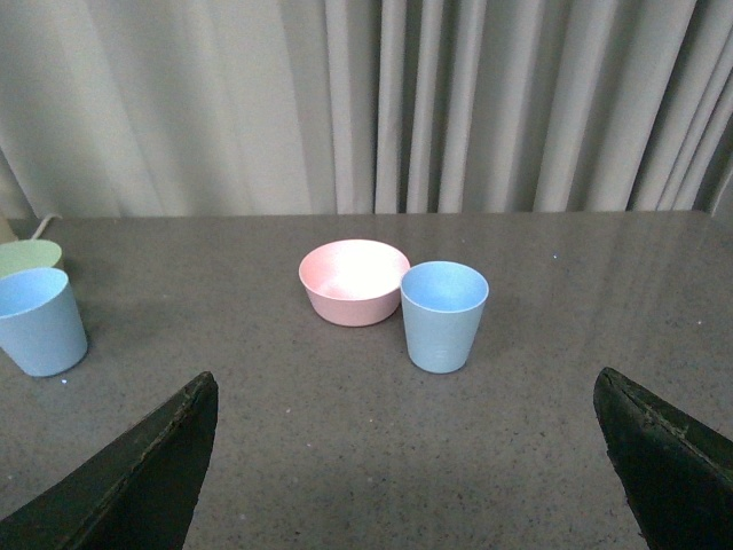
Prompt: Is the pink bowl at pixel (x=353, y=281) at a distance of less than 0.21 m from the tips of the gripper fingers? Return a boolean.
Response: false

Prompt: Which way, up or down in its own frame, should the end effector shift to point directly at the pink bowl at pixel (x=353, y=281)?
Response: down

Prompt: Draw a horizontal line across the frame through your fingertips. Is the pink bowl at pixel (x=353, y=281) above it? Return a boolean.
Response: true

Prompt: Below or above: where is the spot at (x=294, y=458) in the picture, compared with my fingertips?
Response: below

